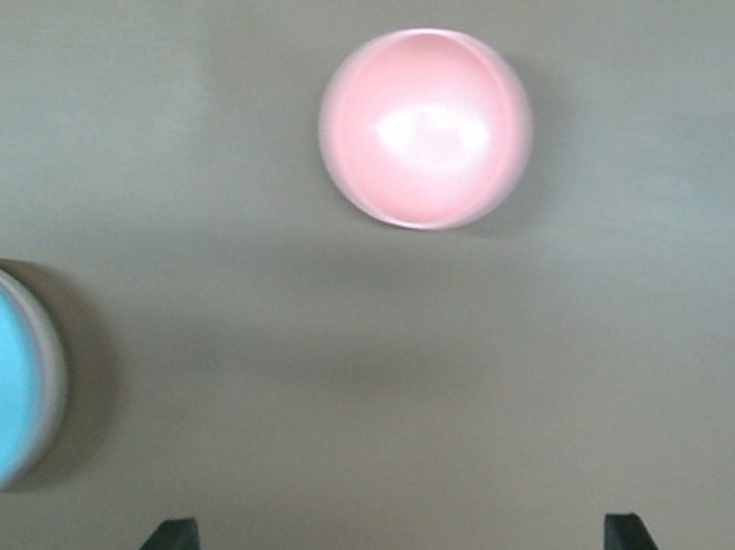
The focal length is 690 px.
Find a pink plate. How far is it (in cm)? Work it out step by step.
Pixel: (424, 114)
Endpoints: (425, 29), (425, 229)
Apparent size = 229 - 29 = 200 px
True size ~ 13.7 cm
Distance from the camera = focal length * true size / apparent size = 690 * 13.7 / 200 = 47.3 cm
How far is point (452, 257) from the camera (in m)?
0.527
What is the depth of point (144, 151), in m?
0.548
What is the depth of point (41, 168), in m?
0.557
